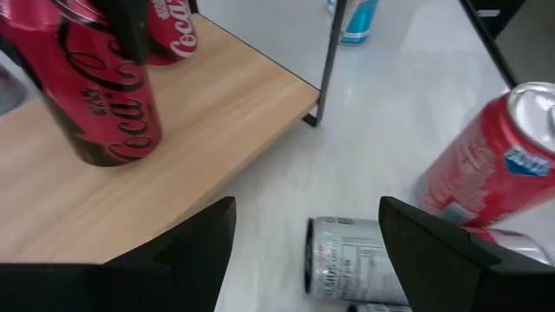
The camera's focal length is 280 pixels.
Q1. Does the blue-topped can at (x=357, y=18) fall inside a 500mm radius around the gripper's fingertips? (yes/no)
A1. yes

Q2. which direction does the placed can at (x=488, y=178) need to be dragged to reach the blue-topped can at (x=357, y=18), right or left?
A2. left

Q3. As the camera sees it, how much left or right, up or down, and forward or back does the blue-topped can at (x=357, y=18) need to travel to get to the red Coke can at (x=75, y=42)?
A3. 200mm left, 114mm down and 202mm back

Q4. The placed can at (x=488, y=178) is the goal; which way does the blue-topped can at (x=357, y=18) move relative to the camera: farther or closer?
A4. closer

Q5. Does the blue-topped can at (x=357, y=18) need to move down or up in the image so that it reaches the placed can at (x=488, y=178)?
A5. down

